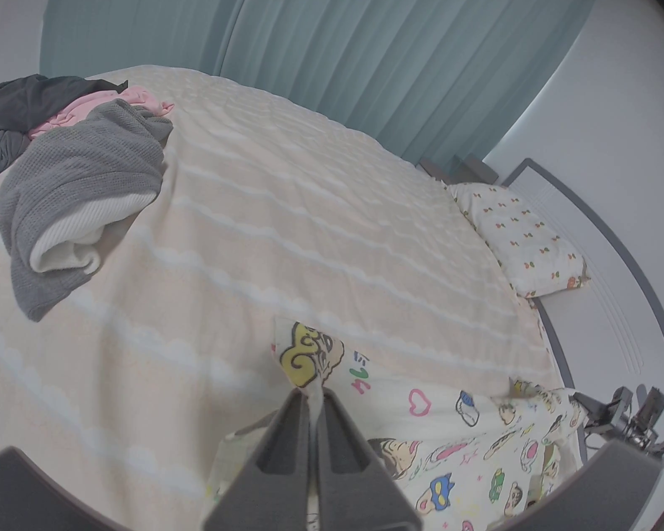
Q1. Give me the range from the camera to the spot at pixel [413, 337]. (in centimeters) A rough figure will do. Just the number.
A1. 25

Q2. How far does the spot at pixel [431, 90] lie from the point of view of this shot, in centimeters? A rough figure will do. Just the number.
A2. 98

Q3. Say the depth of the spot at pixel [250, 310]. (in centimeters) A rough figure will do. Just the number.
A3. 17

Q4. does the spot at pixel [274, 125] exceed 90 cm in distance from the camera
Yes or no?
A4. No

